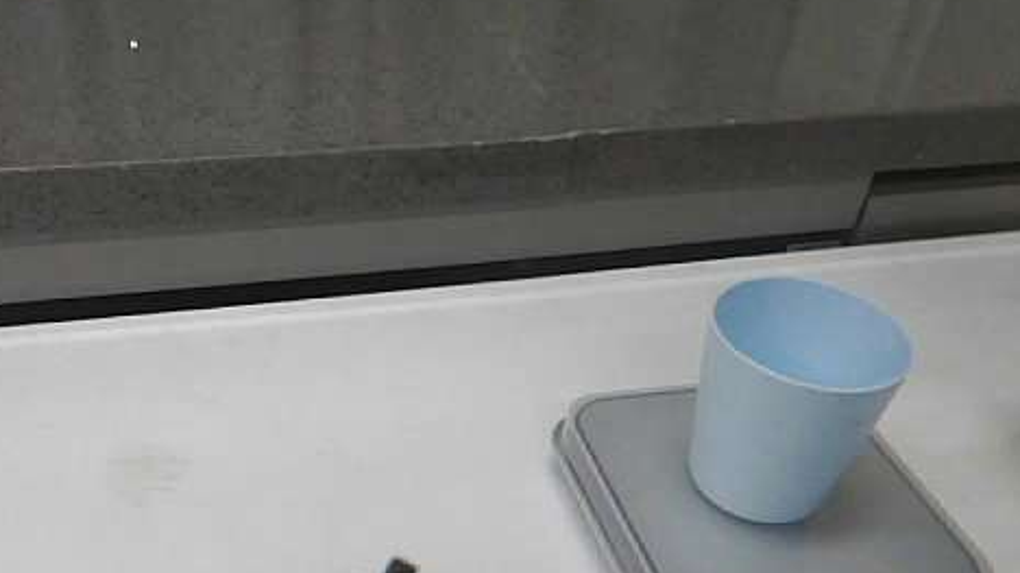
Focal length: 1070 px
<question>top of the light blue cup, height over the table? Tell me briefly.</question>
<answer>Its top is 4.6 in up.</answer>
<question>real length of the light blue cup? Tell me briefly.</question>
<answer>Somewhere around 3.9 in.</answer>
